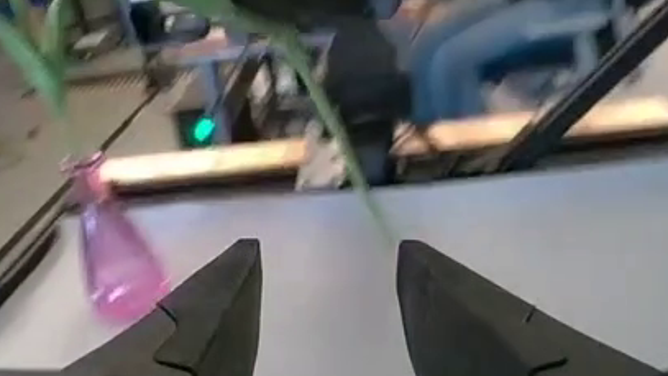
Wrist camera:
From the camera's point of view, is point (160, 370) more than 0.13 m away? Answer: no
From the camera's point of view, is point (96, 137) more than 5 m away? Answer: no
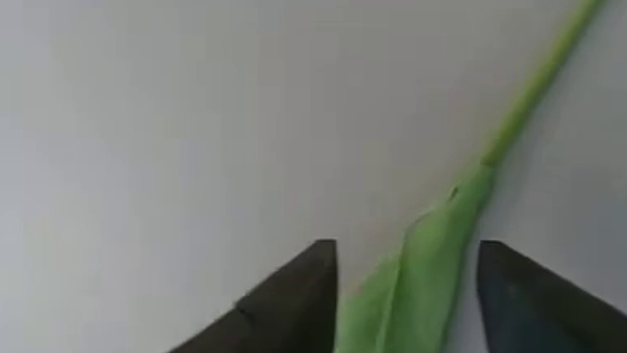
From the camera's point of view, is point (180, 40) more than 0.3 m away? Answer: no
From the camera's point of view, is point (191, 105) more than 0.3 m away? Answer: no
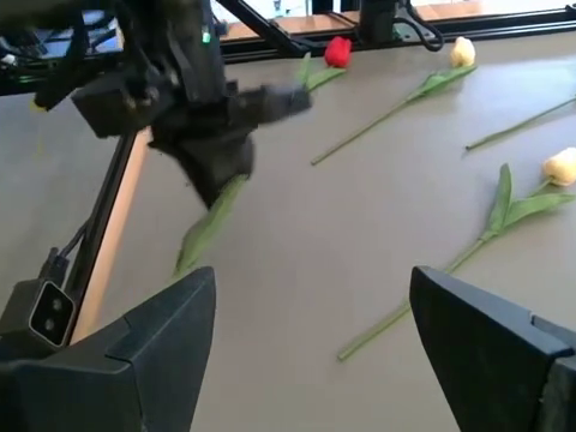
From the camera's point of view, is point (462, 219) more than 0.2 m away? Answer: yes
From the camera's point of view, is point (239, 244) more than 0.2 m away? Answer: yes
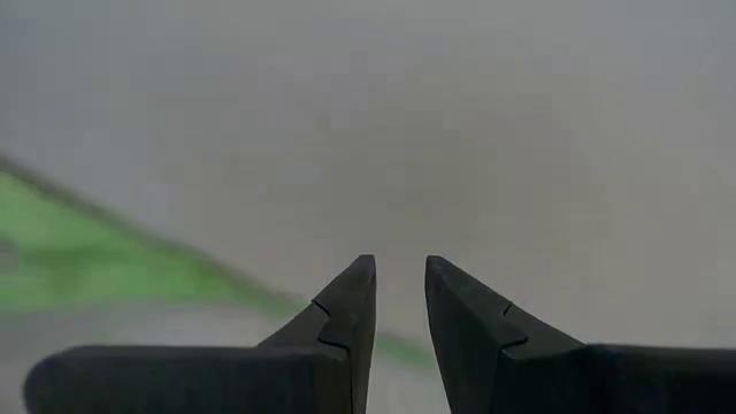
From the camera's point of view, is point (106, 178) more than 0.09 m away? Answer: yes
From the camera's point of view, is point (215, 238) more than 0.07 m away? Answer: yes
